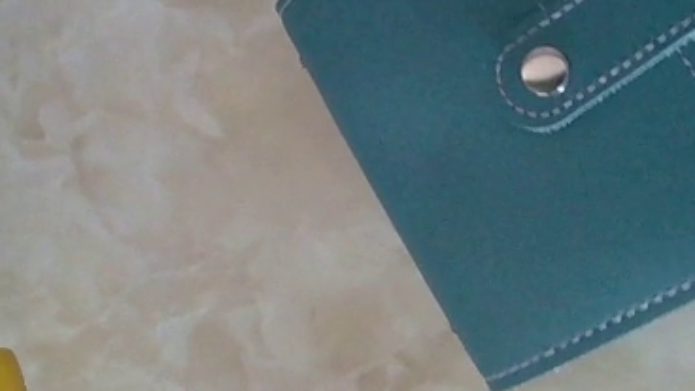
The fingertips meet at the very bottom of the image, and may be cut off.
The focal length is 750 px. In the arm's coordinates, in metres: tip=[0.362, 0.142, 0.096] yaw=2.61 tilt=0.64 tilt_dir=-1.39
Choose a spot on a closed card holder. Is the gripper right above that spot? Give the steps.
Closed card holder: at (480, 204)
Spot straight below the gripper: (531, 283)
Offset right in the picture ≈ -0.011 m
Offset up in the picture ≈ 0.015 m
Picture right, in the arm's axes = (cos(yaw), sin(yaw)) = (cos(2.61), sin(2.61)) = (-0.862, 0.507)
Picture up, in the arm's axes = (-sin(yaw), cos(yaw)) = (-0.507, -0.862)
Move = offset right × picture right + offset up × picture up = -0.011 × (-0.862, 0.507) + 0.015 × (-0.507, -0.862) = (0.002, -0.019) m
Goal = tip + move = (0.362, 0.142) + (0.002, -0.019) = (0.364, 0.123) m
Length of the move = √(0.002² + (-0.019)²) = 0.019 m
Lined up (within 0.02 m)? 0.019 < 0.02, so yes
